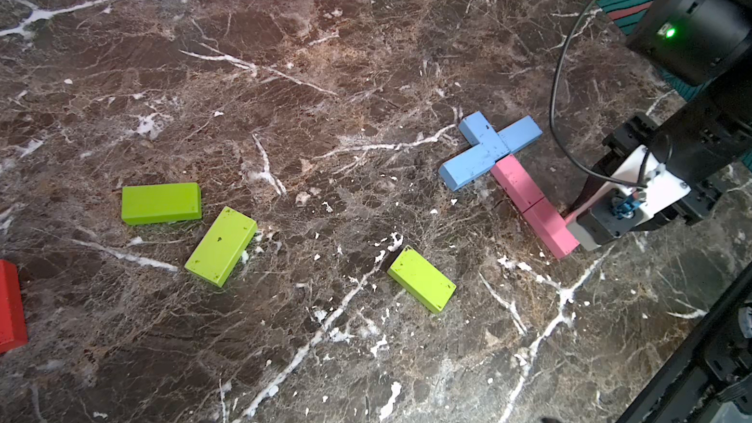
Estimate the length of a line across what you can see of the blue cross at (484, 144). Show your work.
True size: about 6.1 cm
Edges: (467, 117), (496, 161)
Size in the image = sqrt((496 - 467)^2 + (161 - 117)^2) = 53 px
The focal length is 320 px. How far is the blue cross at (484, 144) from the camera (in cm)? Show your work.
Distance = focal length * true size / size in the image = 320 * 6.1 / 53 = 36.8 cm
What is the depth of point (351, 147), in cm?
35.4
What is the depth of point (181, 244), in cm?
28.3
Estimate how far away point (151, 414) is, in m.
0.24
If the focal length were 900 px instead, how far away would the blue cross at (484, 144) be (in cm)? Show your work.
Distance = focal length * true size / size in the image = 900 * 6.1 / 53 = 103.6 cm
